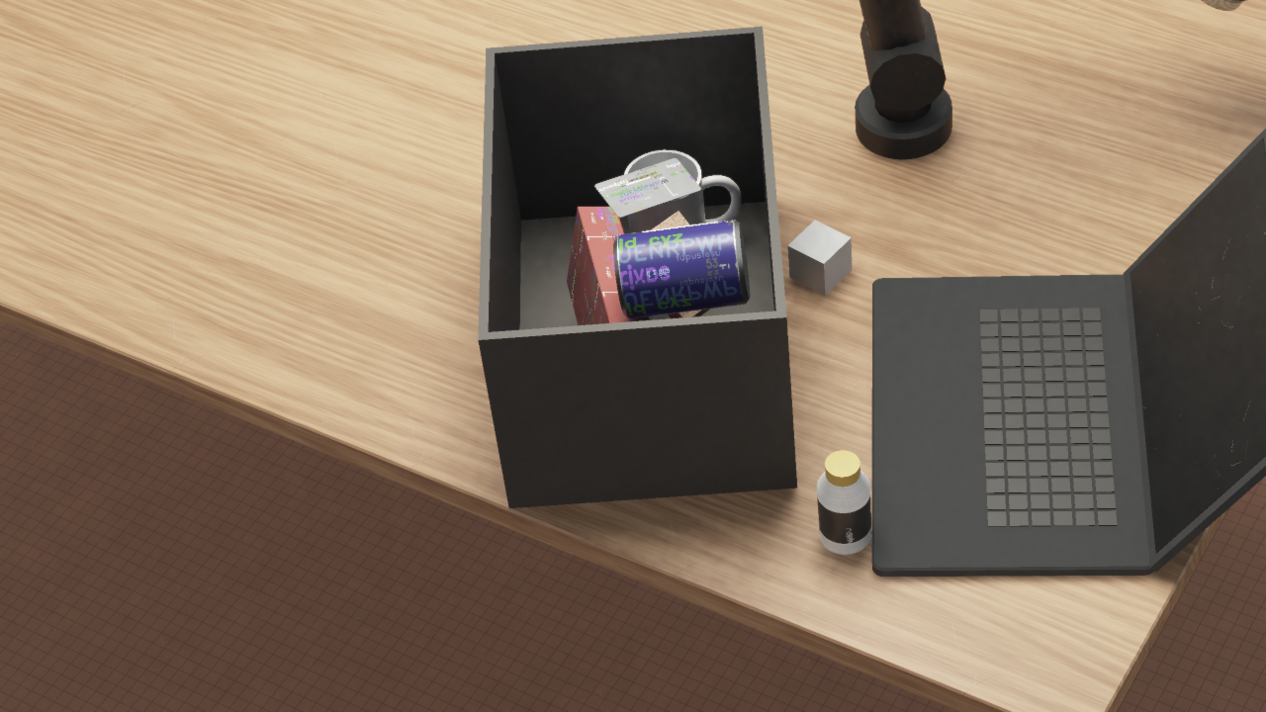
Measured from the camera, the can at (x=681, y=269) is 8 feet away.
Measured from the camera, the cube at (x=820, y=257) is 8 feet away.
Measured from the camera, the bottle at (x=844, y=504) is 8 feet away.
